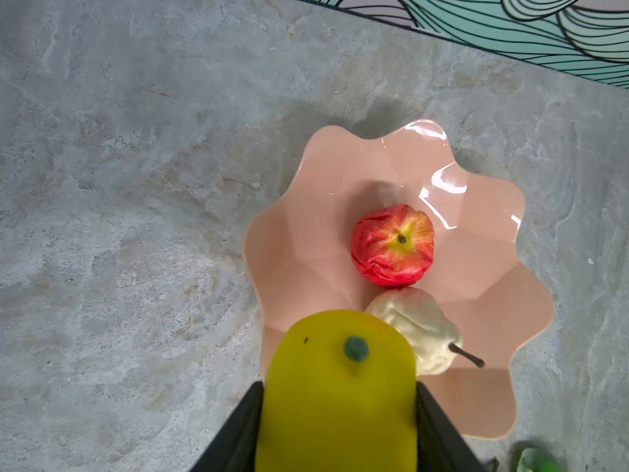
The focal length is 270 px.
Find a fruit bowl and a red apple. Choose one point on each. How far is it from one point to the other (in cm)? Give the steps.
Fruit bowl: at (356, 176), depth ≈ 24.2 cm
Red apple: at (392, 235), depth ≈ 20.2 cm
Offset across the image ≈ 5.7 cm
Depth offset = 24.2 − 20.2 = 4.0 cm
Straight-line distance = √(offset across the image² + depth offset²) = √(5.7² + 4.0²) = 7.0 cm
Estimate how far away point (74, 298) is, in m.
0.212
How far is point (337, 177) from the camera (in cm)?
23.4
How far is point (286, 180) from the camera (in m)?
0.264
